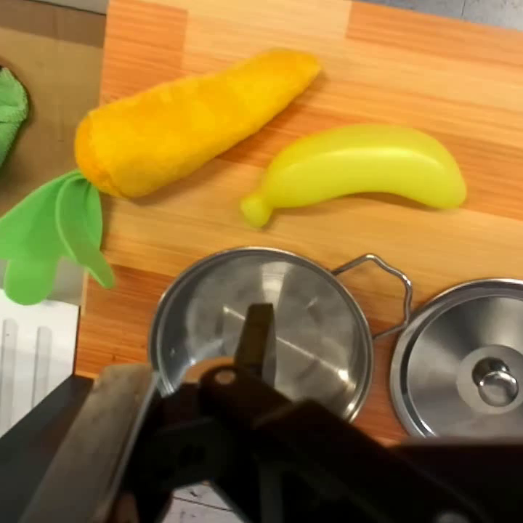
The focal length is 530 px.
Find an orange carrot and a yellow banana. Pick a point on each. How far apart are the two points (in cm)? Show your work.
Orange carrot: pixel (193, 123), depth ≈ 21.8 cm
Yellow banana: pixel (360, 167), depth ≈ 22.4 cm
Difference in the image plane ≈ 7.1 cm
Depth difference = 22.4 - 21.8 = 0.6 cm
Distance = sqrt(difference in the image plane^2 + depth difference^2) = sqrt(7.1^2 + 0.6^2) = 7.1 cm
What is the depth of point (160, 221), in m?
0.26
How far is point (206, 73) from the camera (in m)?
0.24
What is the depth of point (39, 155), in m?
0.35
